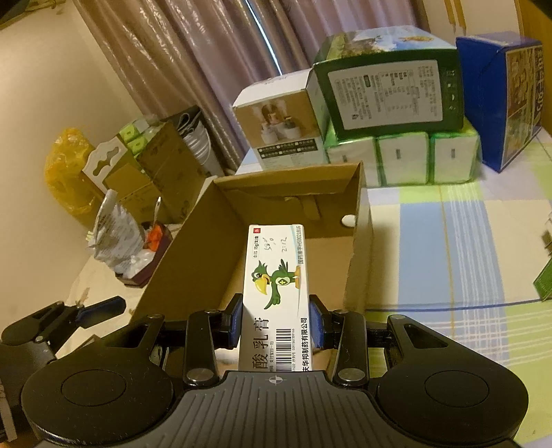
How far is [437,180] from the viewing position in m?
0.358

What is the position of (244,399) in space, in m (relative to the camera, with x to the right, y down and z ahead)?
(-0.007, 0.036, 0.049)

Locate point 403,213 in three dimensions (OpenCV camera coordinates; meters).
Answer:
(0.195, -0.038, 0.359)

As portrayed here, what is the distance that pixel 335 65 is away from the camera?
0.275 metres

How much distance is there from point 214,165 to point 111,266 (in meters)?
0.888

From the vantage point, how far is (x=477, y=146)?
0.284m

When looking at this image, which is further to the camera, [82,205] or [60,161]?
[82,205]

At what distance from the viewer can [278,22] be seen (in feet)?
3.094

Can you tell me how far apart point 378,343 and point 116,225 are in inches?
43.80

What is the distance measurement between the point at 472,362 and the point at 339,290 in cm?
27.4

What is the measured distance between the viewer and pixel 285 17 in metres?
0.911

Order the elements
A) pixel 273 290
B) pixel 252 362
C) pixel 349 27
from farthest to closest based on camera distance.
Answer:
pixel 349 27 > pixel 273 290 > pixel 252 362

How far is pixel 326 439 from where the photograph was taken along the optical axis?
37mm

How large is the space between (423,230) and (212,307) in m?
0.325

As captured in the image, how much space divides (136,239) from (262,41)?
114.2cm

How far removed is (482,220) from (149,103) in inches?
75.35

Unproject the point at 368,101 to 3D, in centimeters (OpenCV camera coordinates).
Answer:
(12.9, -18.8, 30.3)

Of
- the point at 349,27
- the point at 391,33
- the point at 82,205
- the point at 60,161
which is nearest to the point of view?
the point at 391,33

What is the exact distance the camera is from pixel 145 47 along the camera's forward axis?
113.4 centimetres

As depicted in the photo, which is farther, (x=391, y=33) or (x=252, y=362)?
(x=391, y=33)

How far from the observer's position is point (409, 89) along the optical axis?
0.267 metres

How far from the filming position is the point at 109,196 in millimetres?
881

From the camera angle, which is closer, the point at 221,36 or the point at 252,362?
the point at 252,362
